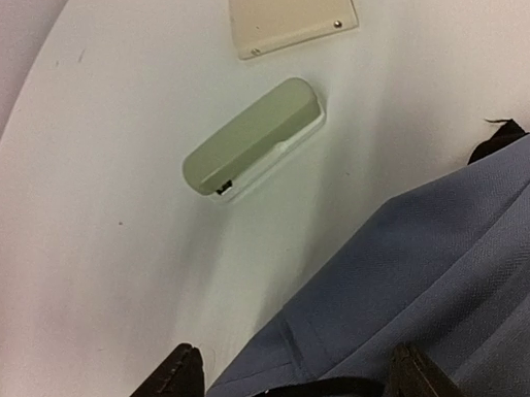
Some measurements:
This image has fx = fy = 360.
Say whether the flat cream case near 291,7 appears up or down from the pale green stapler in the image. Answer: up
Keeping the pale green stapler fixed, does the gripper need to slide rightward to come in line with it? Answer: no
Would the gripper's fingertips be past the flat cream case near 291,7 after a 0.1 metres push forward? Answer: no
